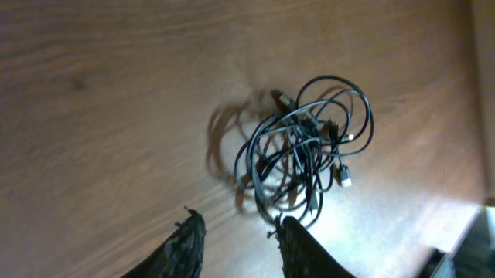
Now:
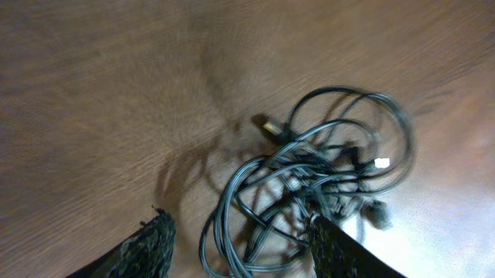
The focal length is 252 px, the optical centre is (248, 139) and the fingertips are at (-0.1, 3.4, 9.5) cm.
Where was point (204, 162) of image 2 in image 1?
[238, 115]
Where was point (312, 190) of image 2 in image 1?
[304, 144]
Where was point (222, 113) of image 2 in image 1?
[253, 85]
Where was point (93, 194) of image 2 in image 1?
[172, 121]
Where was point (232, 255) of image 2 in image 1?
[255, 175]
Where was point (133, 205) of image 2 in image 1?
[194, 133]
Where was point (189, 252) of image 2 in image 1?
[223, 172]
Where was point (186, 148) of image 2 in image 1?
[228, 104]
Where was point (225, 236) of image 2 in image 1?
[252, 161]
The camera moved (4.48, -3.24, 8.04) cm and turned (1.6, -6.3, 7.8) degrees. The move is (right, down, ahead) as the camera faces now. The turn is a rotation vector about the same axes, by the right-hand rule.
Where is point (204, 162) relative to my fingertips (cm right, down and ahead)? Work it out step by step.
Match in image 1: (238, 115)
Lens distortion: small
Without the rotation = (238, 115) rotated by (-1.6, 6.3, -7.8) degrees = (263, 122)
Parallax in x = 263 − 204 = 59 px
Pixels from centre = 263 − 248 = 15 px
Depth = (focal length × move right − pixels from centre × move ahead) / parallax = (252 × 4.48 − 15 × 8.04) / 59 = (1128.96 − 120.6) / 59 = 1008.36 / 59 = 17.1 cm
Right of the camera = (x − centre x) × depth / focal length = (204 − 248) × 17.1 / 252 = -3.0 cm
Down from the camera = (y − centre y) × depth / focal length = (162 − 139) × 17.1 / 252 = 1.6 cm
From the fingertips = (right, down, depth) − fingertips = (-3.0, 1.6, 17.1) − (-0.1, 3.4, 9.5) = (-2.9, -1.8, 7.6) cm
If I closed now, would that point be between the fingertips? no
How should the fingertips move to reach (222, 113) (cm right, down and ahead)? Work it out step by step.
Match in image 1: (253, 85)
Lens distortion: small
Without the rotation = (253, 85) rotated by (-1.6, 6.3, -7.8) degrees = (274, 90)
Parallax in x = 274 − 222 = 52 px
Pixels from centre = 274 − 248 = 26 px
Depth = (focal length × move right − pixels from centre × move ahead) / parallax = (252 × 4.48 − 26 × 8.04) / 52 = (1128.96 − 209.04) / 52 = 919.92 / 52 = 17.7 cm
Right of the camera = (x − centre x) × depth / focal length = (222 − 248) × 17.7 / 252 = -1.8 cm
Down from the camera = (y − centre y) × depth / focal length = (113 − 139) × 17.7 / 252 = -1.8 cm
From the fingertips = (right, down, depth) − fingertips = (-1.8, -1.8, 17.7) − (-0.1, 3.4, 9.5) = (-1.7, -5.2, 8.2) cm
If I closed now, would that point be between the fingertips? no
